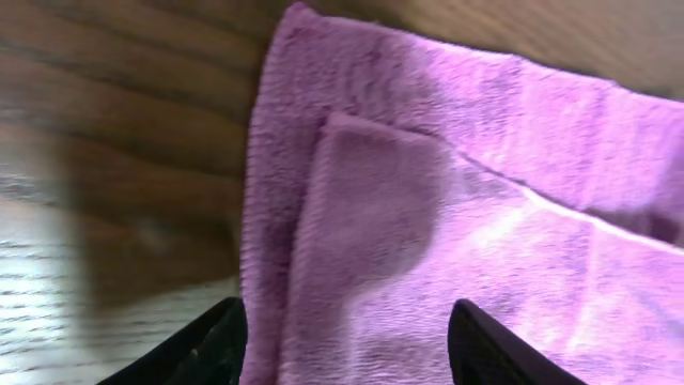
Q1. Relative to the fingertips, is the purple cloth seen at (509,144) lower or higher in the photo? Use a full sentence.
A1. In the photo, the purple cloth seen at (509,144) appears higher than the fingertips.

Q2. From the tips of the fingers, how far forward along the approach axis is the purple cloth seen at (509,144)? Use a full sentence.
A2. Moving straight along its axis, the tool tip reaches the level of the purple cloth seen at (509,144) after 7.5 cm.

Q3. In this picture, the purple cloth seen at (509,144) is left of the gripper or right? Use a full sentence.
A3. From the hand's current position, the purple cloth seen at (509,144) is to the right.

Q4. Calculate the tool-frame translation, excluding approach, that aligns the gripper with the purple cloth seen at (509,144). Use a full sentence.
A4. The in-plane displacement from the gripper axis to the purple cloth seen at (509,144) amounts to 7.3 cm to the right and 2.5 cm up.

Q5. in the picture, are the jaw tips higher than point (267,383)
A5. Yes.

